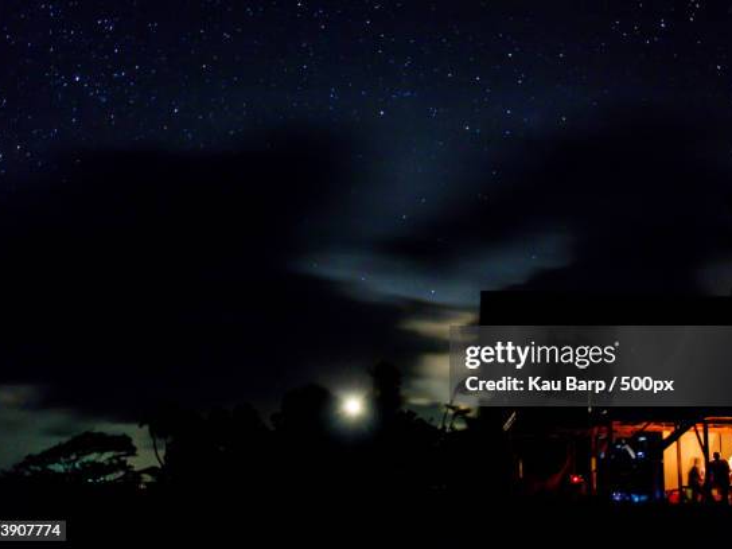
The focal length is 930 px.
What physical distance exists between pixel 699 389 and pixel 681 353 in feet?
4.34

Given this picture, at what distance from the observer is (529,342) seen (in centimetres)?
2126

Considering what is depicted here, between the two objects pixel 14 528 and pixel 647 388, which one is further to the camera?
pixel 647 388

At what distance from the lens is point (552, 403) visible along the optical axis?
736 inches

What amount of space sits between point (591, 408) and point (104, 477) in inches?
575

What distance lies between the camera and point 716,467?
56.0 ft

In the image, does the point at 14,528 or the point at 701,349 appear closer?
the point at 14,528

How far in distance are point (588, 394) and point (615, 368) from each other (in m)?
1.49

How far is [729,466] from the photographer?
19268 mm

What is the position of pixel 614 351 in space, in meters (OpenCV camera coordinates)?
(5.47, 1.70, 20.45)

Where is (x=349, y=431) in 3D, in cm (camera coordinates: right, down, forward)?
(-36, 339, 2016)

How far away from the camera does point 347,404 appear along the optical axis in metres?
18.2

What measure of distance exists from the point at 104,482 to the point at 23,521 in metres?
4.23

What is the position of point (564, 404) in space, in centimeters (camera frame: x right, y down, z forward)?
(401, 262, 1874)

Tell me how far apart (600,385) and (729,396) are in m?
3.01

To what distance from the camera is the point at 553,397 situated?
62.0 feet

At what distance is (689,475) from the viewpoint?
18358 millimetres

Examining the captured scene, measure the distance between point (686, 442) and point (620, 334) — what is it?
2.75 meters

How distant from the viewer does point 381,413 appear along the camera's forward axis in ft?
75.8

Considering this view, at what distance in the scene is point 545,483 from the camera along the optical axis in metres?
17.6

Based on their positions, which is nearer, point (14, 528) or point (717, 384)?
point (14, 528)
